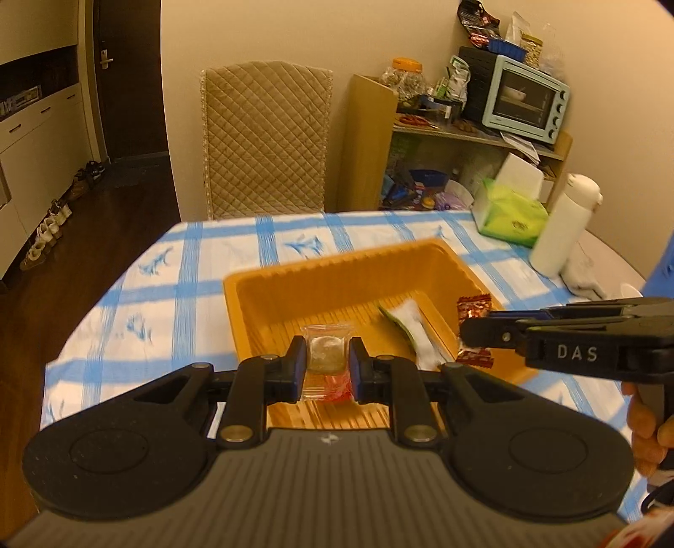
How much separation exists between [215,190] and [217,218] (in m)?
0.107

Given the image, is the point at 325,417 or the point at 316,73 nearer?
the point at 325,417

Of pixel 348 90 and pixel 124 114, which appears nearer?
pixel 348 90

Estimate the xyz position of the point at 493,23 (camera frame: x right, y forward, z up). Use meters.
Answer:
(0.731, 0.934, 1.081)

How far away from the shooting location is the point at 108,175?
2.209 m

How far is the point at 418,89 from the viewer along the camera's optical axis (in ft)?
3.158

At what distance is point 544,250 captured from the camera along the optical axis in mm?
456

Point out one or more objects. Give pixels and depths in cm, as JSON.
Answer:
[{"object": "orange tray", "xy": [337, 270], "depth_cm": 34.8}, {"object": "blue toaster oven", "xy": [525, 99], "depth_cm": 95.9}, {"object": "quilted chair", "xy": [266, 135], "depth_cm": 97.4}, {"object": "grey cloth", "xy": [584, 272], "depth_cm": 44.3}, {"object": "green tissue pack", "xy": [512, 213], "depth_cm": 50.0}, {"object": "pale round snack", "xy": [327, 352], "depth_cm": 13.9}]

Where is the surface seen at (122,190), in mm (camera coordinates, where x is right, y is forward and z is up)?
(-1634, 2045, 603)

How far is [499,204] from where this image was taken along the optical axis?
0.502 metres

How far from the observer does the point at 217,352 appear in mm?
314

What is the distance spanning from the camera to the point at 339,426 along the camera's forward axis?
26.5cm

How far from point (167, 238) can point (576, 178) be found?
0.660 m

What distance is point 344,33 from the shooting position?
3.113 feet

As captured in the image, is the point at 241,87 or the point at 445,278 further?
the point at 241,87

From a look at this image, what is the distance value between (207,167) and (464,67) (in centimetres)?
103.3

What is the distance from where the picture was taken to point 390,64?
3.457 ft

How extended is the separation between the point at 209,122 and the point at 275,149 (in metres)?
0.249
